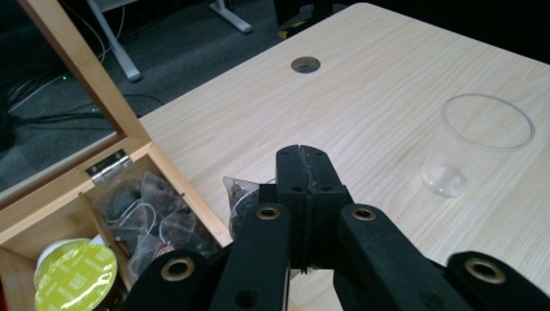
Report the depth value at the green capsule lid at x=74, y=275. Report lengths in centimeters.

~20.0 cm.

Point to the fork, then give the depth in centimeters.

I can't see the fork here.

